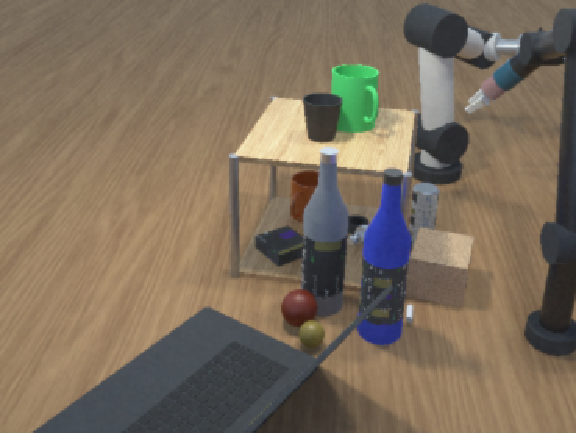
Of the spot at 297,238 and the bottle located at 325,238, which one is farther from the camera? Reply in plain English. -> The spot at 297,238 is more distant.
I'd like the distance from the camera to the cup located at 322,116. Reply in plain English. -> Estimated at 4.1 feet.
What distance separates the mug located at 356,97 from the camera? Reply in plain English. -> It's roughly 4.2 feet from the lens.
I want to know how far the spot at 270,194 is from the camera. Reply in plain English. -> Looks like 5.3 feet.
Which object lies further away from the lens, the spot at 189,391 or the spot at 522,146? Reply in plain English. -> The spot at 522,146, it's more distant.
